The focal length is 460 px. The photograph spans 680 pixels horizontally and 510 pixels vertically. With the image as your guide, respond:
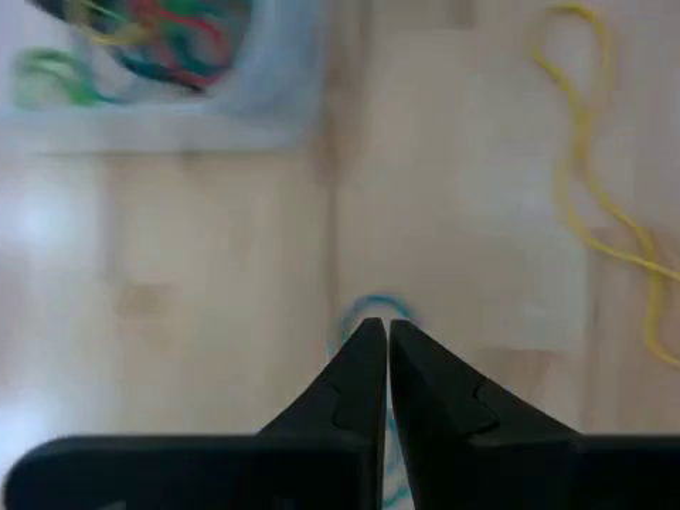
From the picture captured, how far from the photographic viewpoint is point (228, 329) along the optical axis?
0.690 feet

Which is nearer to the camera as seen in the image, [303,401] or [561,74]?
[303,401]

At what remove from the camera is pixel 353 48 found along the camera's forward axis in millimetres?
195

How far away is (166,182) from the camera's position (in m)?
0.22

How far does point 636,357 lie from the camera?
170 millimetres

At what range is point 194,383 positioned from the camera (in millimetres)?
215

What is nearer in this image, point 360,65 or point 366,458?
point 366,458

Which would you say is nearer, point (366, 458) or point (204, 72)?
point (366, 458)

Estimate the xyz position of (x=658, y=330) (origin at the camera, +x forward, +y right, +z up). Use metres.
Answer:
(0.168, 0.118, -0.028)

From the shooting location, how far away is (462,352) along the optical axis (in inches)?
7.29

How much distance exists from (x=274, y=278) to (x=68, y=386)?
12.5 cm

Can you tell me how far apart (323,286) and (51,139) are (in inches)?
6.33

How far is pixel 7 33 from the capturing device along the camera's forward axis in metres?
0.24

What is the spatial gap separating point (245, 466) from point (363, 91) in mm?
182

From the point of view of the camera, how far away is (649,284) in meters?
0.17

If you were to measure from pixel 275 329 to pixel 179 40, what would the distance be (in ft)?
0.42

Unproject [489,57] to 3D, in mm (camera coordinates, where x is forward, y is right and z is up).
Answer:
(182, 59, 79)

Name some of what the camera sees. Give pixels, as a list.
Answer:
- thin blue band (376, 306)
